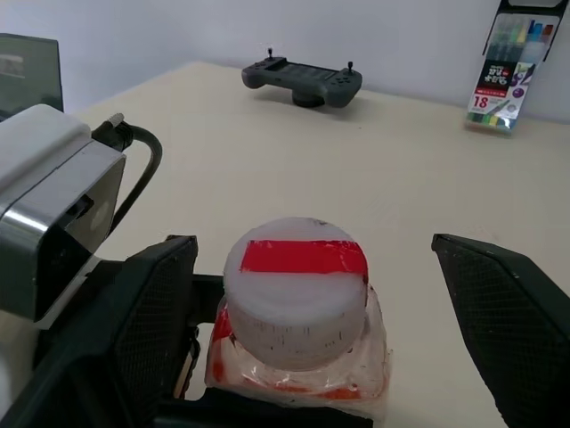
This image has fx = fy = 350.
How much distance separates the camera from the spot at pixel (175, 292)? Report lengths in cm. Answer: 8.3
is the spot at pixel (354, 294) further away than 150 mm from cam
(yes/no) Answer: No
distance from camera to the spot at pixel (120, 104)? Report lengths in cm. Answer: 66.4
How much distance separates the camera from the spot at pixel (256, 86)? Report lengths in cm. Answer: 63.6
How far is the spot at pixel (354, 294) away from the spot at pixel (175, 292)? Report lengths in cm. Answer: 4.3
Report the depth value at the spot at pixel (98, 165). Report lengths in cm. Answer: 10.4
